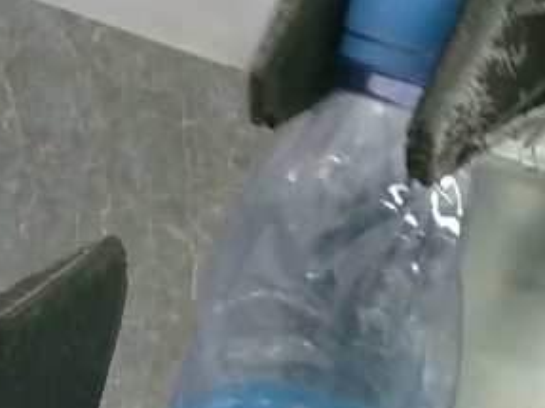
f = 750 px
Guess how far the blue cap is from the lens. [metres] Reply in plain English. Answer "NOT_FOUND" if you can't see it.

About 0.138 metres.

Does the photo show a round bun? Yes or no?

no

I'm trying to tell which is farther from the camera, the spot at pixel <187, 270> or the spot at pixel <542, 272>. Reply in plain English.

The spot at pixel <542, 272> is further away.

